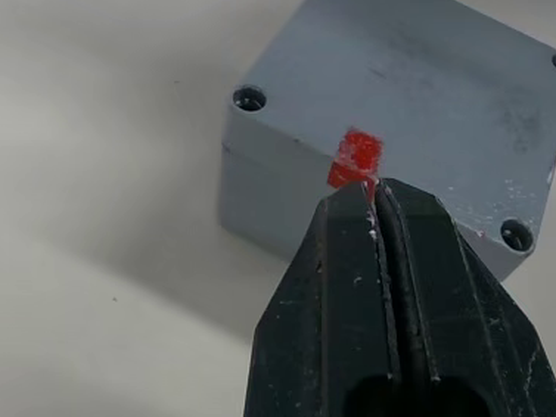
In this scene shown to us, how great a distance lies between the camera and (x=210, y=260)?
171mm

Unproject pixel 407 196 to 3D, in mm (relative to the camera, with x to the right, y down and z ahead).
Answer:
(18, -2, 81)

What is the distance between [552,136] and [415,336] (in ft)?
0.34

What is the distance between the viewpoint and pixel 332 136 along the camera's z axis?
13.0 centimetres

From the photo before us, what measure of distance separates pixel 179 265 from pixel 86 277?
25 millimetres

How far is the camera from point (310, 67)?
13.8 centimetres

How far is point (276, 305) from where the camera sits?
6.8 centimetres

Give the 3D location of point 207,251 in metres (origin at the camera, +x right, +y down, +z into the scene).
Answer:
(-0.020, 0.012, 0.172)

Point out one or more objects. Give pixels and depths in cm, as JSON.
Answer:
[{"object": "lid", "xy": [425, 102], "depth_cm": 13.9}]

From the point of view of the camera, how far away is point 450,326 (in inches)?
2.41

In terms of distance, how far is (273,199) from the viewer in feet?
0.50

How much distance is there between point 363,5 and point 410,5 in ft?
0.05

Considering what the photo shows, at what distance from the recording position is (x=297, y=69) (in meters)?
0.14

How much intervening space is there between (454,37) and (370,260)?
0.10 metres

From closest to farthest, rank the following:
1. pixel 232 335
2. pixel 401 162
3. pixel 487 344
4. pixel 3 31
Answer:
1. pixel 487 344
2. pixel 401 162
3. pixel 232 335
4. pixel 3 31

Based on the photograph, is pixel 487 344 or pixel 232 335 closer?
pixel 487 344

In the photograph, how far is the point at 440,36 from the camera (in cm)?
15.0

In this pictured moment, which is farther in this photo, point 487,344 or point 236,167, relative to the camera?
point 236,167
